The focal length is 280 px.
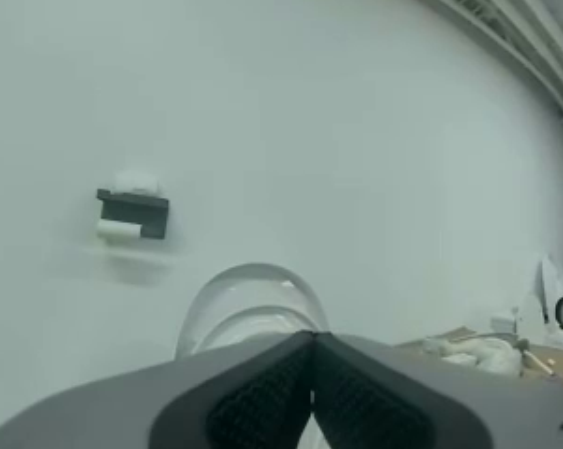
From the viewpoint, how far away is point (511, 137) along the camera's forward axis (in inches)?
60.82

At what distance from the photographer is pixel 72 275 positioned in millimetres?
639

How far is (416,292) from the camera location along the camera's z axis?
3.473 ft

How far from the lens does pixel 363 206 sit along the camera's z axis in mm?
982

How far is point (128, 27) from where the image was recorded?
2.302 feet

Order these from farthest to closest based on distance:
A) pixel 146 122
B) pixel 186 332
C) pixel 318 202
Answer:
1. pixel 318 202
2. pixel 146 122
3. pixel 186 332

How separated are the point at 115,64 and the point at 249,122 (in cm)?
44.1

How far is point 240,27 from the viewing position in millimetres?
843

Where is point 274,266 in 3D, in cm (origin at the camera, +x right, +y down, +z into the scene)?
(-1.7, 9.4, 63.1)

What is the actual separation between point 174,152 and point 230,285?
1.336 ft

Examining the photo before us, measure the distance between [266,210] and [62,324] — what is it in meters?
0.636

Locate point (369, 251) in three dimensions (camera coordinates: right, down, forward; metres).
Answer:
(0.312, 0.100, 0.979)

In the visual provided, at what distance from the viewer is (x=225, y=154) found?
31.77 inches

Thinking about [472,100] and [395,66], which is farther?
[472,100]

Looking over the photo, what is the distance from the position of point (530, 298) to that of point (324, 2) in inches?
66.94

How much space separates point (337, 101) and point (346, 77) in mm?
131

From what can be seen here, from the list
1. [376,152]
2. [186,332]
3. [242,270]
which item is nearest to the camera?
[186,332]

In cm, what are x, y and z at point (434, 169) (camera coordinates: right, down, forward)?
(69.7, -24.6, 115.9)

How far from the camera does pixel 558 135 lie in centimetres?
210.2

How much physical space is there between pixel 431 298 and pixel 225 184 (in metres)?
0.949

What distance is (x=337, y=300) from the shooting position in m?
0.918

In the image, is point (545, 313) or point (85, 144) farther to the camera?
point (545, 313)

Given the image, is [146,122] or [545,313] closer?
[146,122]
